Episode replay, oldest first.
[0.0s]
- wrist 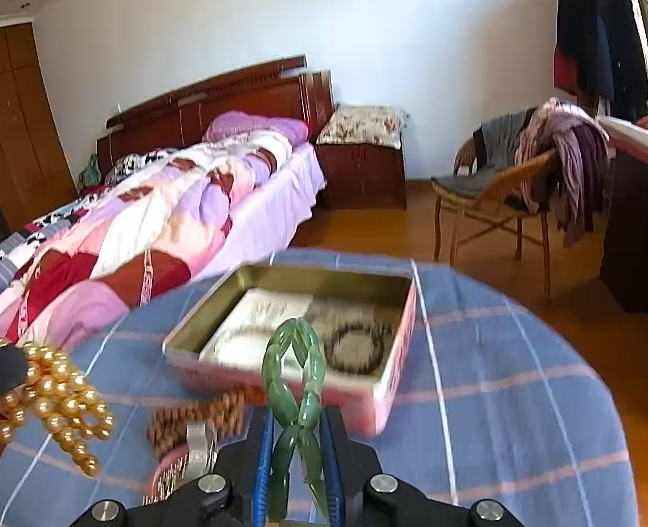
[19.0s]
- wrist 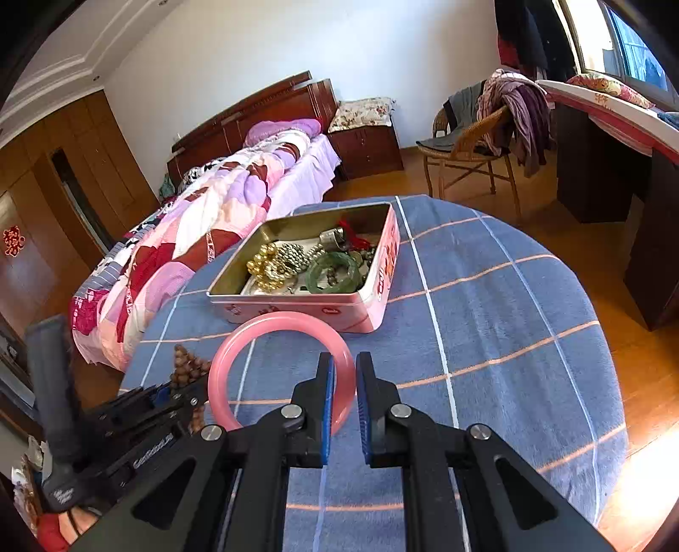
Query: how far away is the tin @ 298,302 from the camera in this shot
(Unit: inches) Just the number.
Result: 9
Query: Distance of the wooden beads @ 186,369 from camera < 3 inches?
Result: Nope
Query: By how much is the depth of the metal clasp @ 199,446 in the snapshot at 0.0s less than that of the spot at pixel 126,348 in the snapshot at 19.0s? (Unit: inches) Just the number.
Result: 17
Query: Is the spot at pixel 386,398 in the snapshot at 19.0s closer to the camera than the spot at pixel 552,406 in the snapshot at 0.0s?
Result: Yep
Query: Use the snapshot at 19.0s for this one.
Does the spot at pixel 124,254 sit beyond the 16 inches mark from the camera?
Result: Yep
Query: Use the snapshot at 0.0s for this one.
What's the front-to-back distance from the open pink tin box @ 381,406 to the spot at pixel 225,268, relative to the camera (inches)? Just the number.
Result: 31
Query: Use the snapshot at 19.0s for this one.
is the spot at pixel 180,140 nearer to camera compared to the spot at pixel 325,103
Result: Nope
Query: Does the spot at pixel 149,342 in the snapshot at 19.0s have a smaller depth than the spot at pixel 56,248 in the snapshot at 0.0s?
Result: Yep
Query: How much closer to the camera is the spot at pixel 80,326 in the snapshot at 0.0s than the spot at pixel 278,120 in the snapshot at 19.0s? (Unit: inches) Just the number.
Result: 52
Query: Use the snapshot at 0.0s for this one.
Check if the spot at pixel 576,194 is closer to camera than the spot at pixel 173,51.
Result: Yep
